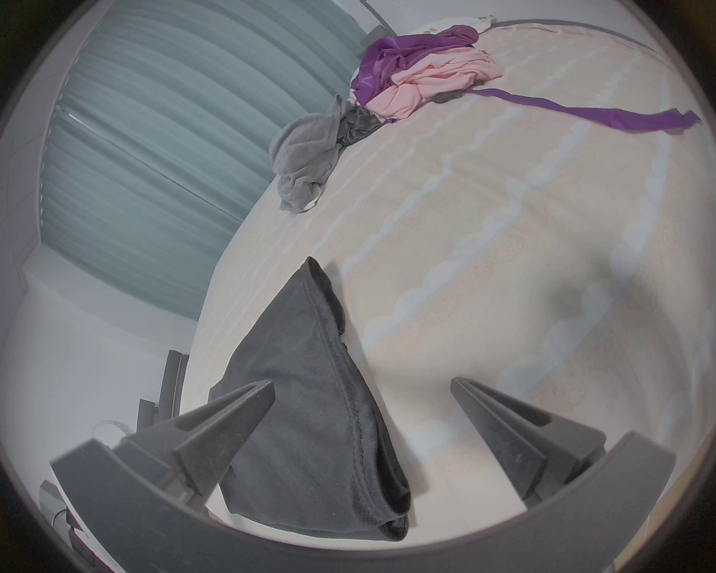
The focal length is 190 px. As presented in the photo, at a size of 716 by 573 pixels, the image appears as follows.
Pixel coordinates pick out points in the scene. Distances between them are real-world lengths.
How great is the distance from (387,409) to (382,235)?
140mm

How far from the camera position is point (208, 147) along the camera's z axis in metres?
0.97

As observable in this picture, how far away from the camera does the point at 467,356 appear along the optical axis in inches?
3.64

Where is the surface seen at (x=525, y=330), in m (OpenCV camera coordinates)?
(0.083, 0.022, 0.077)

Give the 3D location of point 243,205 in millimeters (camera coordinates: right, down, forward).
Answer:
(-926, -655, 1365)

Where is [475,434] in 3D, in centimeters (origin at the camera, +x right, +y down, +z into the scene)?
(5.7, 7.2, 7.2)

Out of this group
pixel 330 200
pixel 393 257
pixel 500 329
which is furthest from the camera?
pixel 330 200

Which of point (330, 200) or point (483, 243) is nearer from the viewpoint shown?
point (483, 243)

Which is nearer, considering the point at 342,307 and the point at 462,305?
the point at 462,305

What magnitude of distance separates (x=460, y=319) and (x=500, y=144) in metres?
0.16

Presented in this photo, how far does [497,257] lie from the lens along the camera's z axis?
10.1 cm

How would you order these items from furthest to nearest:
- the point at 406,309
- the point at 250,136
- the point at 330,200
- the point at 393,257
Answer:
the point at 250,136 → the point at 330,200 → the point at 393,257 → the point at 406,309

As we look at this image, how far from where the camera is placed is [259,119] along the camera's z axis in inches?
38.35

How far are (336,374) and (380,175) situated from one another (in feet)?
0.74

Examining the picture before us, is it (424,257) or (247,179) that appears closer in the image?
(424,257)

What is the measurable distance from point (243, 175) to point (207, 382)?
1432 millimetres

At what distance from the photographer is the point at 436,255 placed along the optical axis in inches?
5.14

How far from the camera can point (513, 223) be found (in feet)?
0.33

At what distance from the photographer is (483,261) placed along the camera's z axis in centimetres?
10.6

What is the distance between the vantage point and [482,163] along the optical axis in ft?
0.43

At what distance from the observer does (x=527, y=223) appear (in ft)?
0.30

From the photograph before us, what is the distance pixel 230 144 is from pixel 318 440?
1.67 metres

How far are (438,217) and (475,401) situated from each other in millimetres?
128
